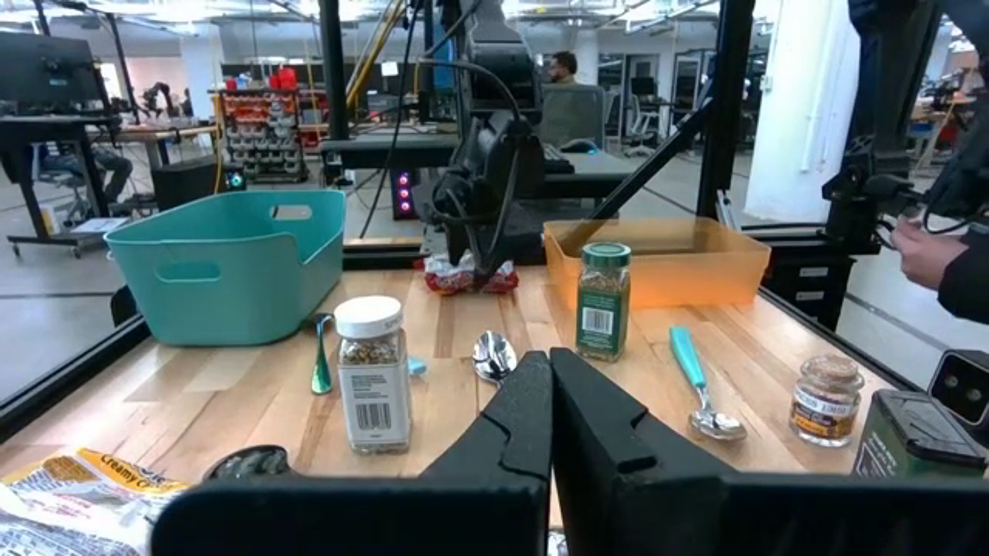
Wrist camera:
Could you work out how far sideways the hand has to go to line up with the teal handle? (Unit: m) -> 0.162m right
how far to the spice jar at x=373, y=360 from the fingertips
(Unit: m) -> roughly 0.245m
Forward gap along the approach axis between gripper tips and the teal handle? (Unit: m) -> roughly 0.321m
